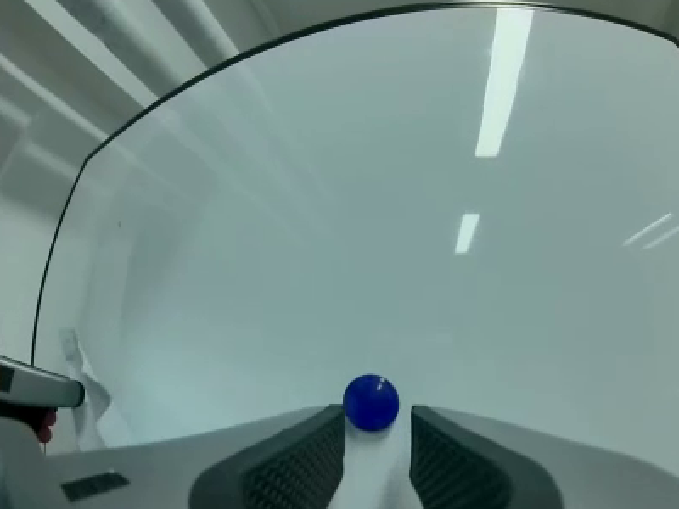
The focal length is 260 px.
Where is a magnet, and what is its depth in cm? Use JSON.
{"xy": [372, 401], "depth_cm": 12.0}
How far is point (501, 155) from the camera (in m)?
0.15
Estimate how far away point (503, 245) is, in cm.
13.6
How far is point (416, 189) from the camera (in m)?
0.16
